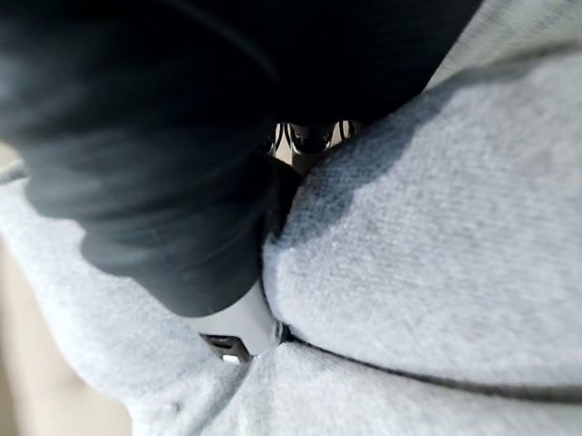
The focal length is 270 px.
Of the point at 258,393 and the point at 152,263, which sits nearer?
the point at 152,263

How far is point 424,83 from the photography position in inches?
2.70

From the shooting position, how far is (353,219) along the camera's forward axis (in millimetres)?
70

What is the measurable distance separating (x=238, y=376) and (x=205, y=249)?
2.51 inches

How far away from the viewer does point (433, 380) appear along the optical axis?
7.1cm

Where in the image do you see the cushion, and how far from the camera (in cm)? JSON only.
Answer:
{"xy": [428, 246], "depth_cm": 6.0}

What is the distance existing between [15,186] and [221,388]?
3.72 inches

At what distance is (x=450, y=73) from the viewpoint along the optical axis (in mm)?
62

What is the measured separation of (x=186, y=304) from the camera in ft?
0.256

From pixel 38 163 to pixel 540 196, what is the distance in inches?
3.42

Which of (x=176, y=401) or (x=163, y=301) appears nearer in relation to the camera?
(x=163, y=301)

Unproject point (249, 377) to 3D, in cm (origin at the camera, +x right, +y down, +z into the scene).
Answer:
(-1.3, 5.5, 10.3)

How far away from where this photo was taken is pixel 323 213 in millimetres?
73

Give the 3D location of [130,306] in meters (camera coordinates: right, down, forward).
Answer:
(-0.051, 0.026, 0.091)

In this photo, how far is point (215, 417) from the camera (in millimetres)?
105

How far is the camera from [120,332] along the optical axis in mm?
94

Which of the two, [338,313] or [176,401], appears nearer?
[338,313]

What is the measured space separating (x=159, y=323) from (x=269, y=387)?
0.044 metres
